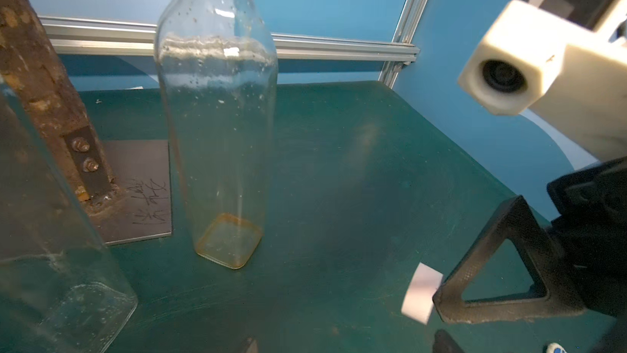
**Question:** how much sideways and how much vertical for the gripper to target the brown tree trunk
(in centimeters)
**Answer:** Left by 19.7 cm, up by 8.1 cm.

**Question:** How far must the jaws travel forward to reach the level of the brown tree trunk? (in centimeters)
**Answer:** 12.1 cm.

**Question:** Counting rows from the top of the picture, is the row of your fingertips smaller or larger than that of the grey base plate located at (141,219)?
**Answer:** Larger.

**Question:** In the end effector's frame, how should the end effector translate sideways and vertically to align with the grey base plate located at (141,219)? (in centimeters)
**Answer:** Left by 20.0 cm, down by 4.7 cm.

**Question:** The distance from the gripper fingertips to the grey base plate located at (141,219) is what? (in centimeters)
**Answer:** 25.5 cm.

